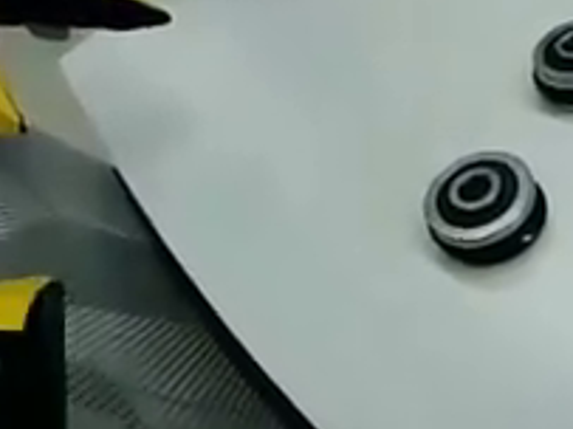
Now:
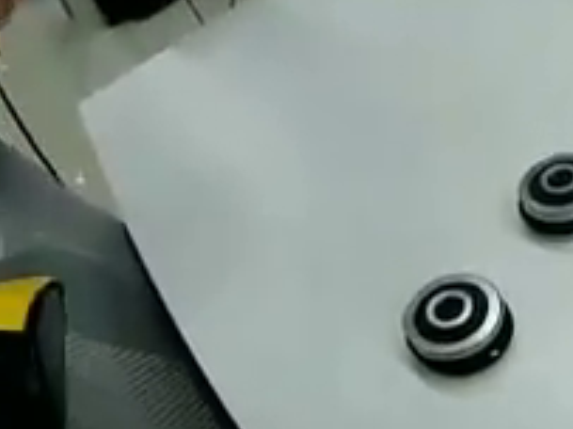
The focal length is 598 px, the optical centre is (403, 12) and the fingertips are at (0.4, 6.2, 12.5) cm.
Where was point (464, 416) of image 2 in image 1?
[496, 312]
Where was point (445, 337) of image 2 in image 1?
[471, 221]
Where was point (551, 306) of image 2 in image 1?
out of view
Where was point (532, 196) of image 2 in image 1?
[547, 63]
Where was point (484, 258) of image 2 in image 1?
[502, 134]
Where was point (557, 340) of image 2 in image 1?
out of view
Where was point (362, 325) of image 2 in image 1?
[382, 217]
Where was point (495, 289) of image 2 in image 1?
[522, 164]
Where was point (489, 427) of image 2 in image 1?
[522, 325]
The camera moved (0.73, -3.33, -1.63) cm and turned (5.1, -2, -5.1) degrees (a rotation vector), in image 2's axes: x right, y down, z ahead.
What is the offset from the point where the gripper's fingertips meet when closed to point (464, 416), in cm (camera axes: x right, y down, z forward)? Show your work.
Same point in image 1: (496, 312)
Lens distortion: too large to triangulate
Depth ≈ 18.9 cm
Right of the camera ≈ 2.3 cm
Down from the camera ≈ 15.4 cm
From the fingertips = (right, down, depth) - fingertips = (2.3, 15.4, 18.9) - (0.4, 6.2, 12.5) = (1.9, 9.2, 6.4) cm
Between the fingers? no
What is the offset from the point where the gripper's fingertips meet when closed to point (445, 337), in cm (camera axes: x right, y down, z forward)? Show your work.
Same point in image 1: (471, 221)
Lens distortion: too large to triangulate
Depth ≈ 20.6 cm
Right of the camera ≈ 1.6 cm
Down from the camera ≈ 12.5 cm
From the fingertips = (right, down, depth) - fingertips = (1.6, 12.5, 20.6) - (0.4, 6.2, 12.5) = (1.2, 6.3, 8.1) cm
Between the fingers? no
